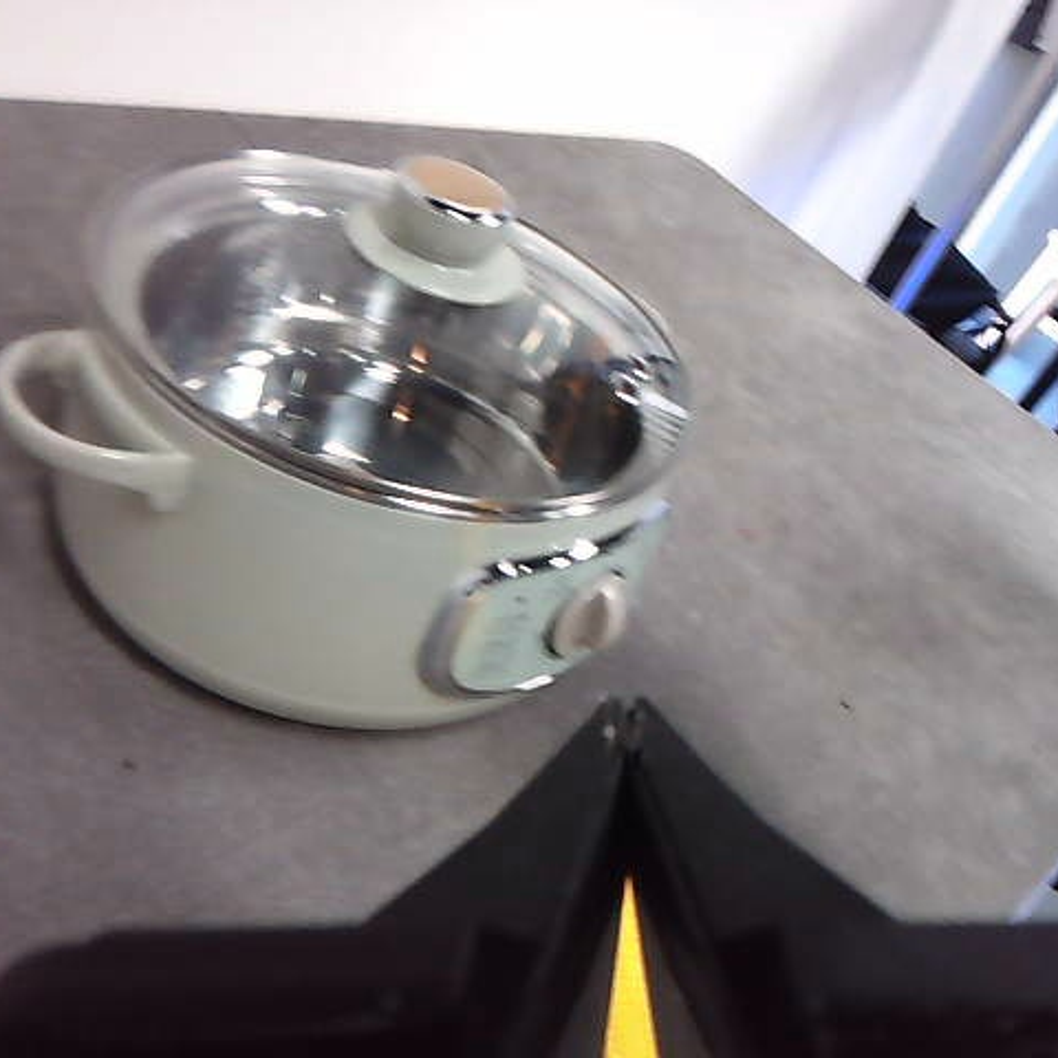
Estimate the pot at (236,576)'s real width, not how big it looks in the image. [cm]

23.0 centimetres

